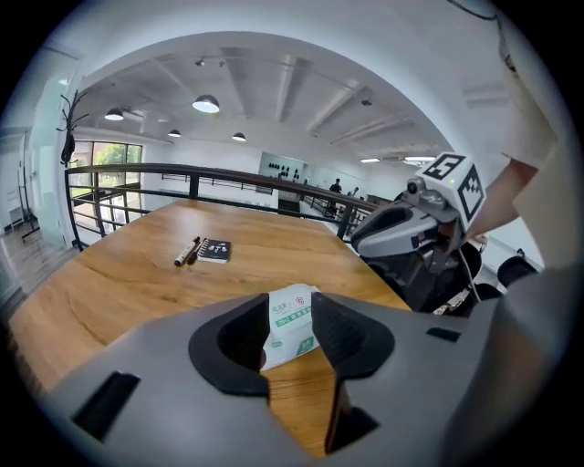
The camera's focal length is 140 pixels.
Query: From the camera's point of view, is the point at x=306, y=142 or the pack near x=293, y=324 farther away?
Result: The point at x=306, y=142.
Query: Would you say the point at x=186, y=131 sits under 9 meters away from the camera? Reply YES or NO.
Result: YES.
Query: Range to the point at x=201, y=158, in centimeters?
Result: 556.7 centimeters.
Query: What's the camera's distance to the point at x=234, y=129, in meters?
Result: 5.314 meters.
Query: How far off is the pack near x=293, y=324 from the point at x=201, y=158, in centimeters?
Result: 781.0 centimeters.
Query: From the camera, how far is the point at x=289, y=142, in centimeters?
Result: 608.5 centimeters.
